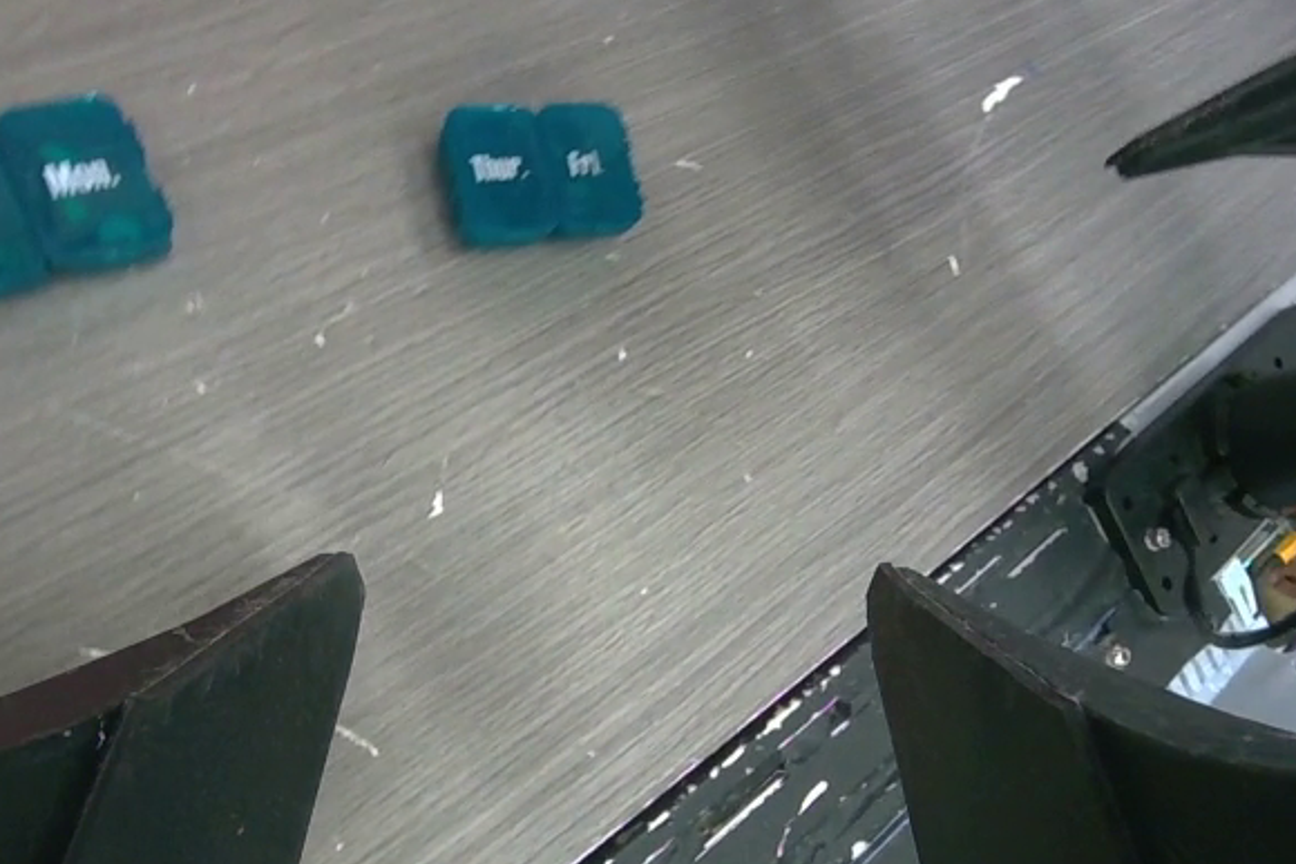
Estimate how far from the lens the teal two-cell container at (74, 159) is. Reply in plain English.
Answer:
Somewhere near 8.2 inches.
how wide would u say the teal two-cell container at (74, 159) is
Reply in plain English.
Answer:
About 1.2 inches across.
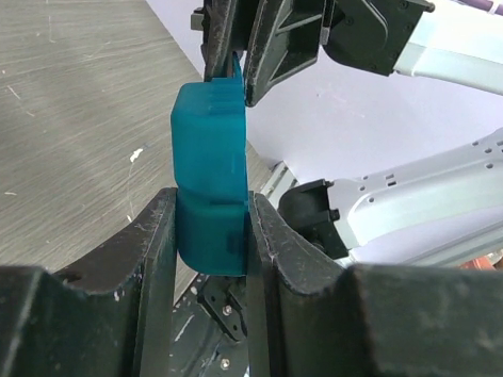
Estimate how far from the lens the teal two-cell container at (208, 114) is. Reply in plain English.
Answer:
Somewhere near 4.4 inches.
